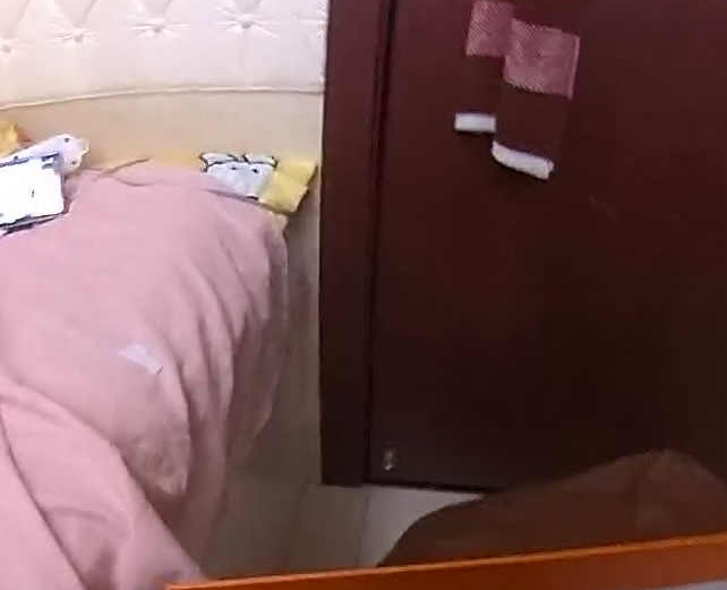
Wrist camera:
<question>Estimate, in the real 3D scene, the distance from point <496, 331> to point <624, 426>.</question>
<answer>0.242 metres</answer>
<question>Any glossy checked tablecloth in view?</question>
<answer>no</answer>
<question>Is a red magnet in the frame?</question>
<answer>no</answer>
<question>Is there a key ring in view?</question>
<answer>no</answer>
<question>Find a dark red door. Give the pixel, then the depth in m.</question>
<answer><624, 224>, 0.816 metres</answer>
<question>Hey, which is nearer the camera, point <518, 526> or point <343, 584>?</question>
<answer>point <343, 584></answer>
